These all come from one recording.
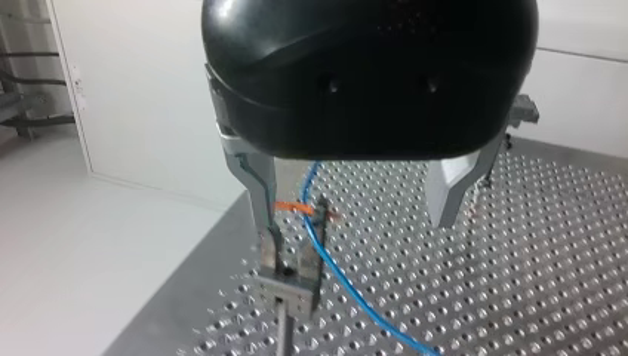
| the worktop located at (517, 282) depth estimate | 0.408 m |
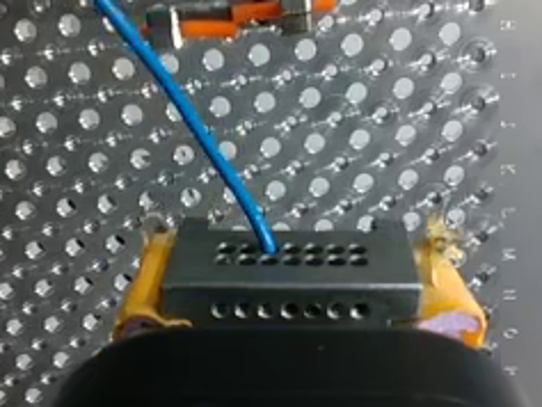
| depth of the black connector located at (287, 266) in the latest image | 0.124 m |
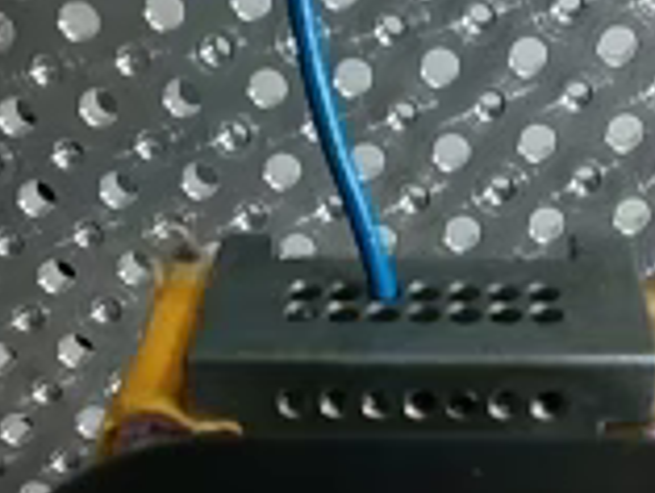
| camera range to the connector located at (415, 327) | 0.124 m |
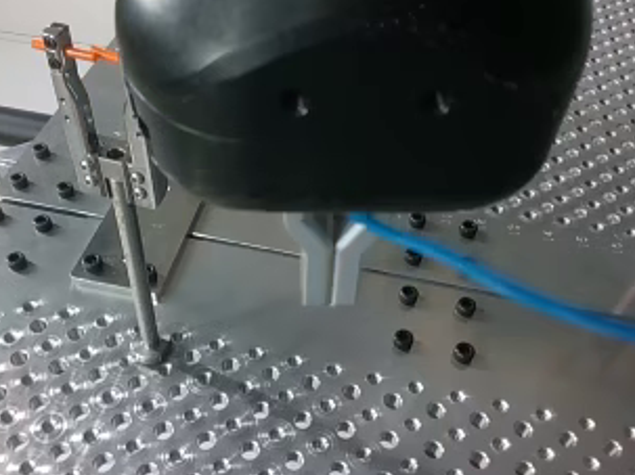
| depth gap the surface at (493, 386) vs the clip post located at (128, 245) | 0.061 m |
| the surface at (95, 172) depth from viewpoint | 0.228 m |
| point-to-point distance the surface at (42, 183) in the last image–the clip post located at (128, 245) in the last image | 0.167 m |
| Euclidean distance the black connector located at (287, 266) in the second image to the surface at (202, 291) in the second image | 0.016 m |
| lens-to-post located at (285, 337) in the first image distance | 0.238 m |
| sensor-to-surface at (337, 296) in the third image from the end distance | 0.120 m |
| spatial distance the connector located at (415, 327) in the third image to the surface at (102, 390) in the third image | 0.212 m |
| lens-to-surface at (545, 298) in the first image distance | 0.392 m |
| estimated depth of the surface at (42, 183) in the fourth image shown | 0.388 m |
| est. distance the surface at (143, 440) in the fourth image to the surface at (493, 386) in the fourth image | 0.168 m |
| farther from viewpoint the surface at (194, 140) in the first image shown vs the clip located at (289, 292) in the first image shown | the surface at (194, 140) in the first image shown |
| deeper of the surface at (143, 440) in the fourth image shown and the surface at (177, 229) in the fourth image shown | the surface at (177, 229) in the fourth image shown |
